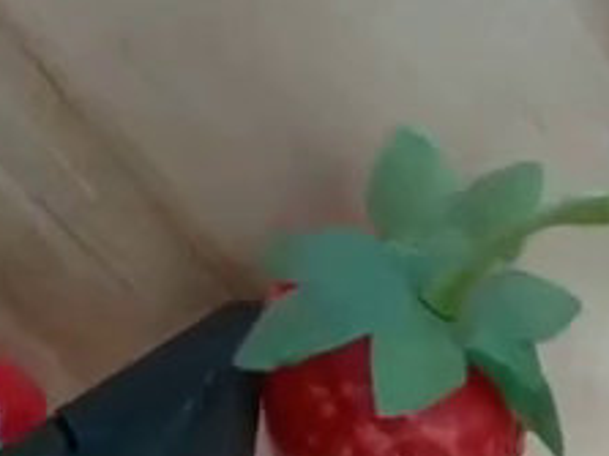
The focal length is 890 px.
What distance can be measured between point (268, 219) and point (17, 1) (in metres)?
0.040

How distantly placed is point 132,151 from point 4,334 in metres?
0.029

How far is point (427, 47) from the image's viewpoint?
4.32 inches

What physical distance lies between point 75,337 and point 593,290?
0.070 meters

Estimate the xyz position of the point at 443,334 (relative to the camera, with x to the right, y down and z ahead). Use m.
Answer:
(0.016, 0.012, 0.104)

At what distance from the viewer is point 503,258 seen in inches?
4.27

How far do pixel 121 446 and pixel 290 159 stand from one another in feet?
0.166

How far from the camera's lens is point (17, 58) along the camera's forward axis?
10.9cm

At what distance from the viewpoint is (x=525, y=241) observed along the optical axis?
0.109 meters

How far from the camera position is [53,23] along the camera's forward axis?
10.8cm

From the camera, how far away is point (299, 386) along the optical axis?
4.05 inches

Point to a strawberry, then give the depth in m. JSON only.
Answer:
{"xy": [397, 397], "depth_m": 0.100}

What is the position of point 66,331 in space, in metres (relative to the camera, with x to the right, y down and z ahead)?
(-0.030, 0.013, 0.120)

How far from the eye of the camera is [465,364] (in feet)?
0.342

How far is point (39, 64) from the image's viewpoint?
10.9 cm
